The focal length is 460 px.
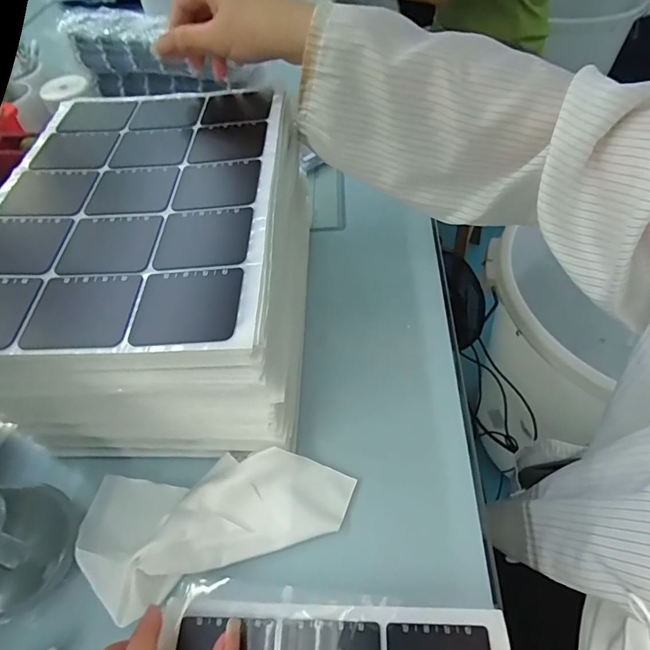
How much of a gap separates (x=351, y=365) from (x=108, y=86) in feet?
1.79

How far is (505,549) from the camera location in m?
0.39

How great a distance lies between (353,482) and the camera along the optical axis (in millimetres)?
323

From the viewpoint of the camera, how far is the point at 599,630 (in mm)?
315

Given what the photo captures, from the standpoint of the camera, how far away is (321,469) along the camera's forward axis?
12.93 inches

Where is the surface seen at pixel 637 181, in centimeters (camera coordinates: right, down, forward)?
(18.9, -8.7, 27.5)

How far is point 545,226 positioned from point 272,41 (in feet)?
0.78

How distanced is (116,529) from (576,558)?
0.30 metres

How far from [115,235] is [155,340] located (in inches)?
3.65

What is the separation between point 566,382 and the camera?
24.92 inches

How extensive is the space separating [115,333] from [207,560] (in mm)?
158

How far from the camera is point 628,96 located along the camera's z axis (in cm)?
29.1

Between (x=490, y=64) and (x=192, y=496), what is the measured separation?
1.198ft

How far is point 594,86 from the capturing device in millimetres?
303

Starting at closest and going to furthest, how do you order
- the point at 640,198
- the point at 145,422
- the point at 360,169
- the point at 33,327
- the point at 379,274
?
the point at 33,327
the point at 640,198
the point at 145,422
the point at 360,169
the point at 379,274

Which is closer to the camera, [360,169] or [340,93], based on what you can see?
[340,93]

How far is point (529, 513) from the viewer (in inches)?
14.49

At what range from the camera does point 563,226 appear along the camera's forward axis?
1.058 ft

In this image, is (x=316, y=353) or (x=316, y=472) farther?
(x=316, y=353)

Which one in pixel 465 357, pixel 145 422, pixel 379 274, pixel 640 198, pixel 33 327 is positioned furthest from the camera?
pixel 465 357

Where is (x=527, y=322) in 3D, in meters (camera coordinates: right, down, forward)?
(0.292, -0.003, 0.657)

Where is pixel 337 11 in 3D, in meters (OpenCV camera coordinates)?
(0.009, -0.218, 0.317)

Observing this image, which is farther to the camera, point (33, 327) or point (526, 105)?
point (526, 105)
